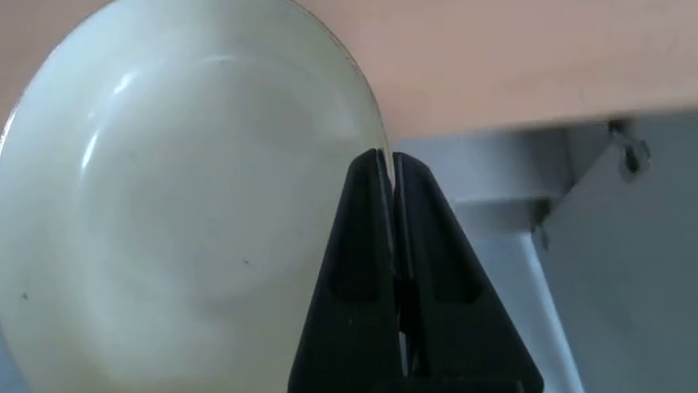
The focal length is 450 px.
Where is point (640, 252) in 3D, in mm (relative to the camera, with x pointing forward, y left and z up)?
(425, -281, -54)

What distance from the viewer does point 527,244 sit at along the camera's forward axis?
992 millimetres

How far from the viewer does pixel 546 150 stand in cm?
60.9

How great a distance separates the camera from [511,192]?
24.21 inches

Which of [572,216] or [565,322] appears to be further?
[565,322]

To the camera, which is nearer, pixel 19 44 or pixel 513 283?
pixel 19 44

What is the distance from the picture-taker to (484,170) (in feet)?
2.06

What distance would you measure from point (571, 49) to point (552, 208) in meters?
0.49

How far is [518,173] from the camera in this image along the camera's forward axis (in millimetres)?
615

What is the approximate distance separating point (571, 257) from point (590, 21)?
47.9 centimetres

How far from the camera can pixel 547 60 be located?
0.896 feet

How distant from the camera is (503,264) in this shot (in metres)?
0.99

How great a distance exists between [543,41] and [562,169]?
36.9 cm

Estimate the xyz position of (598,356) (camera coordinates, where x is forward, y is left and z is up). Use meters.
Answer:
(0.670, -0.374, -0.240)

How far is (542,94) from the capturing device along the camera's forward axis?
0.892 ft

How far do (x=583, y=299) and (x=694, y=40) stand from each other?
497 millimetres

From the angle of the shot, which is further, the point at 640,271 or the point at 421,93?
the point at 640,271
